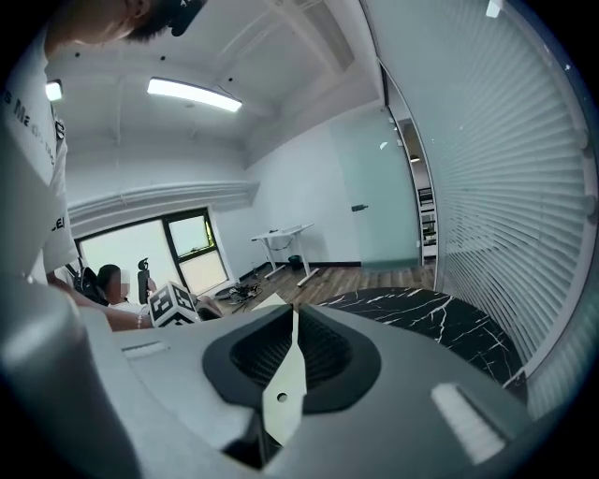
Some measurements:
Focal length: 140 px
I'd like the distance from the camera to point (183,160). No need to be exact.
2.0 meters
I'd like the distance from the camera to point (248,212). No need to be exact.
3.3 meters
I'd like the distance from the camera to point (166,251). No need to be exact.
2.0 meters
